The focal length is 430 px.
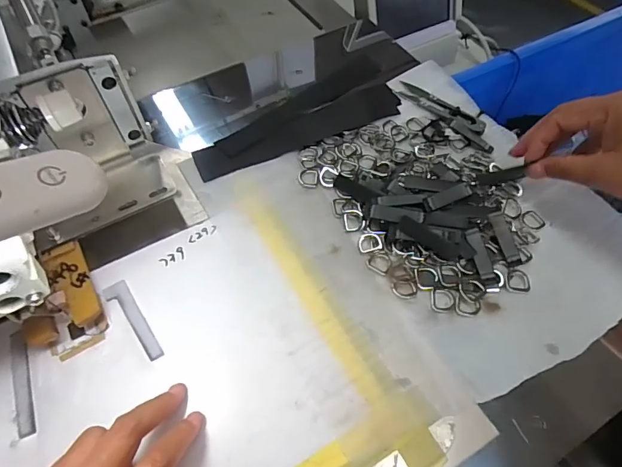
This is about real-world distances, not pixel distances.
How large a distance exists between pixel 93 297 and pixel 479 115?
1.246ft

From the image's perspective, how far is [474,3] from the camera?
205.1 cm

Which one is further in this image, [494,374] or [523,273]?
[523,273]

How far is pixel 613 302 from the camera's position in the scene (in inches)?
12.43

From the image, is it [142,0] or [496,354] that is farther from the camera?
[142,0]

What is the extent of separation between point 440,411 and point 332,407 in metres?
0.070

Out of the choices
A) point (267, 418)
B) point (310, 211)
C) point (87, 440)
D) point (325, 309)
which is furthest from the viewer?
point (310, 211)

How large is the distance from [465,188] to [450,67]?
15.44 inches

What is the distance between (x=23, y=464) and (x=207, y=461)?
0.381ft

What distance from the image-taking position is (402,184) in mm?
365

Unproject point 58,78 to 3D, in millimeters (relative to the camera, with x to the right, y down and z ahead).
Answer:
(-170, -104, 288)

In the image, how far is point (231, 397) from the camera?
0.286m

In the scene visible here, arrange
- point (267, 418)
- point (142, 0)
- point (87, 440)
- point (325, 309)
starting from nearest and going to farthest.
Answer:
point (87, 440), point (267, 418), point (325, 309), point (142, 0)

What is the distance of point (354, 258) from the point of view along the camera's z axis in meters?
0.341

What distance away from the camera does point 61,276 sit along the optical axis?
12.17 inches

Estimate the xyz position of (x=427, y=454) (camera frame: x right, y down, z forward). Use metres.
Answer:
(0.073, 0.137, 0.266)

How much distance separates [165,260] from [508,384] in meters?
0.267

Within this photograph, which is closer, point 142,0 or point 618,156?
point 618,156

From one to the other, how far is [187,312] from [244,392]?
0.245 feet

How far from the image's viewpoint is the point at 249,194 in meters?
0.372

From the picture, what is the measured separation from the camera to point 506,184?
376 mm

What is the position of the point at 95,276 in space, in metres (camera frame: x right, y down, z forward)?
(-0.164, 0.033, 0.326)

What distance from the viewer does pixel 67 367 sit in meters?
0.297
